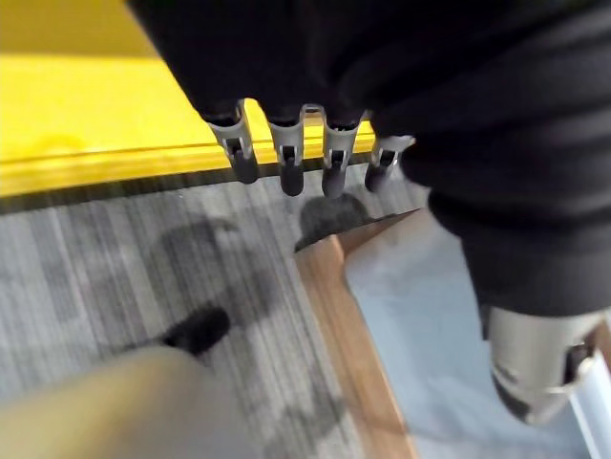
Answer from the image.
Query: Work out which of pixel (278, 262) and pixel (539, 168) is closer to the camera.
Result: pixel (539, 168)
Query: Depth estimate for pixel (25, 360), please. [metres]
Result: 0.417
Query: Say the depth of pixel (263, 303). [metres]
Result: 0.545
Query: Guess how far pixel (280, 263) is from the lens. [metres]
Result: 0.570
